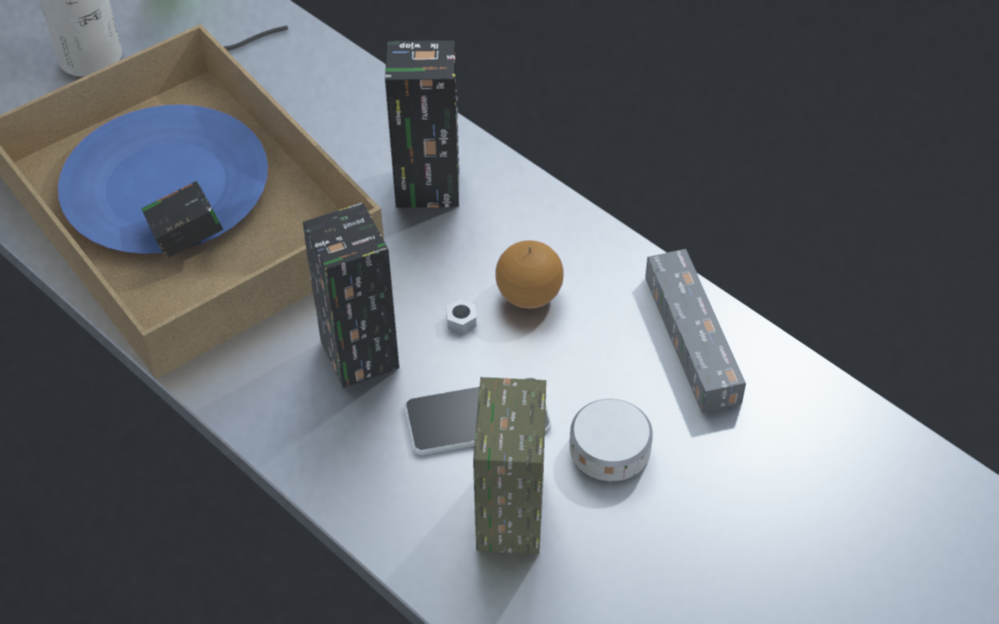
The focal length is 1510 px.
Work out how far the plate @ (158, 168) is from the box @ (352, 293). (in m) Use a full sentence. Going straight from the plate @ (158, 168) to the box @ (352, 293) covers 0.44 m.
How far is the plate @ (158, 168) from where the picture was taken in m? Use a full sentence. The distance from the camera to the plate @ (158, 168) comes out to 1.83 m.
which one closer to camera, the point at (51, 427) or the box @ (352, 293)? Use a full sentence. Between the point at (51, 427) and the box @ (352, 293), the lens is nearest to the box @ (352, 293).
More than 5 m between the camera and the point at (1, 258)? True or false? False.
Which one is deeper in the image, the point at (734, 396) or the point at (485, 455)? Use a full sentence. Of the pair the point at (485, 455) and the point at (734, 396), the one farther out is the point at (734, 396).
